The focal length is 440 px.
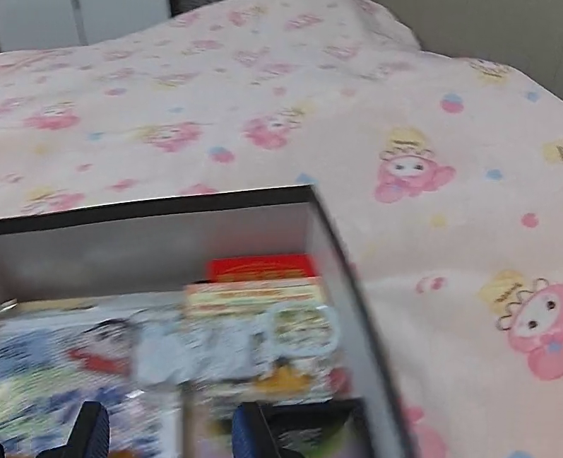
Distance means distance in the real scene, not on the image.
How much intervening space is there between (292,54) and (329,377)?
617 mm

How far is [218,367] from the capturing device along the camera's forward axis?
268 mm

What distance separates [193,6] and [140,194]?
1554 mm

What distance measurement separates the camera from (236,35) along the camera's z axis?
903mm

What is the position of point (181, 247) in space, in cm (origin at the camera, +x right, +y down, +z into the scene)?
(-8.3, 1.5, 35.4)

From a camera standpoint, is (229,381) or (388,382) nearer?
(388,382)

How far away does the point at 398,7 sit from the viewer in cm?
95.2

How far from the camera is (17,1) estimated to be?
143.5 centimetres

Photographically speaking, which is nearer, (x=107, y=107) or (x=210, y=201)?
(x=210, y=201)

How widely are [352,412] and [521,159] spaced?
0.290 m

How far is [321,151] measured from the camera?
48.1 centimetres

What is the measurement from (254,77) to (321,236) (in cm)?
45.1

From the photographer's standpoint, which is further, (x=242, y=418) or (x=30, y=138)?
(x=30, y=138)

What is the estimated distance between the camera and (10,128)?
560mm

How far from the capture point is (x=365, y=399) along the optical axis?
0.805 feet

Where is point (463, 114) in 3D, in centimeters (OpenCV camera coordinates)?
(20.5, -13.0, 44.2)

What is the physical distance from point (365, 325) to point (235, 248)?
152mm

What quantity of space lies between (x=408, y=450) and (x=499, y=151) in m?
0.318

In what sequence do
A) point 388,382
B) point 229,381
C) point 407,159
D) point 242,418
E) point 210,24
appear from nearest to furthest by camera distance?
point 242,418
point 388,382
point 229,381
point 407,159
point 210,24

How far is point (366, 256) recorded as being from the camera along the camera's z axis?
38.7 cm

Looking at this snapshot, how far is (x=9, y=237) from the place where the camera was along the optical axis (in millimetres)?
313

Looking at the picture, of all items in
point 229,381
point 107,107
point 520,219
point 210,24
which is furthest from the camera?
point 210,24

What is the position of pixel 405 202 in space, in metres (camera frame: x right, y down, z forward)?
(0.120, -0.028, 0.409)
